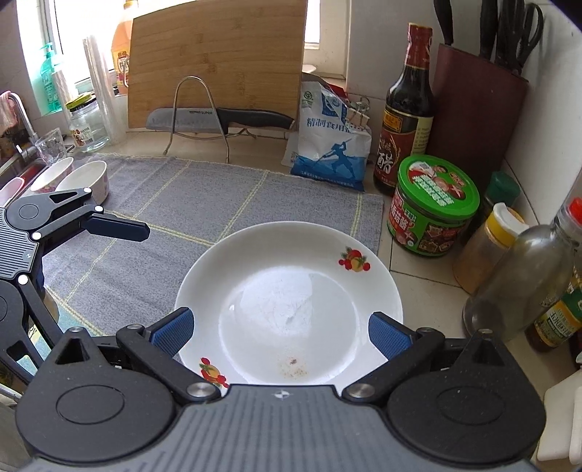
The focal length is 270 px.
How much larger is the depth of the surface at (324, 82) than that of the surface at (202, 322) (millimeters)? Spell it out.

One hundred twenty-four millimetres.

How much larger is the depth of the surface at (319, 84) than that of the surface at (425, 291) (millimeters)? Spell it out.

Eighty-five millimetres.

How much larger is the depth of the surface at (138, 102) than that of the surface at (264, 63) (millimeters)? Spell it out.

Seventy-nine millimetres.

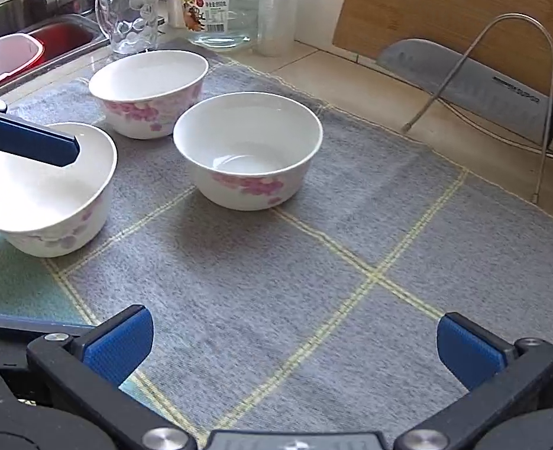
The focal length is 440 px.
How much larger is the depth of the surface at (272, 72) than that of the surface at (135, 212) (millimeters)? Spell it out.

One hundred seventy-four millimetres.

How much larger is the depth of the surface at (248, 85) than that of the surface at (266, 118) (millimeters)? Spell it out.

One hundred seven millimetres.

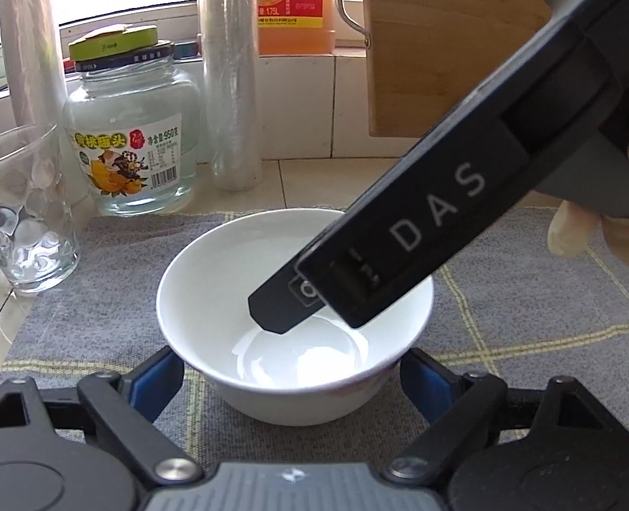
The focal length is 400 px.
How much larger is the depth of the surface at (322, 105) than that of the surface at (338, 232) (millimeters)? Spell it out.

Three hundred five millimetres.

